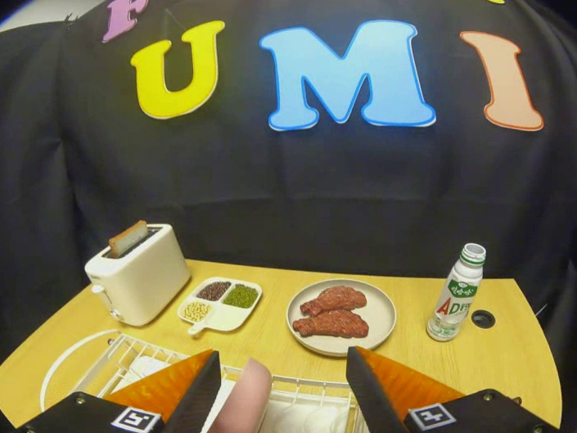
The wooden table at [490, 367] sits 25.9 cm from the camera.
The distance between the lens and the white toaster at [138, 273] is 46.3 cm.
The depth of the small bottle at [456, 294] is 31.3 cm.
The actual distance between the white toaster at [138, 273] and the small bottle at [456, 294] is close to 56.0 cm.
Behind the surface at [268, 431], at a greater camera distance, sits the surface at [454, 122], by 23.7 cm.
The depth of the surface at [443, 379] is 26.9 cm.
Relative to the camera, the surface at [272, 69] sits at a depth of 54.0 cm.
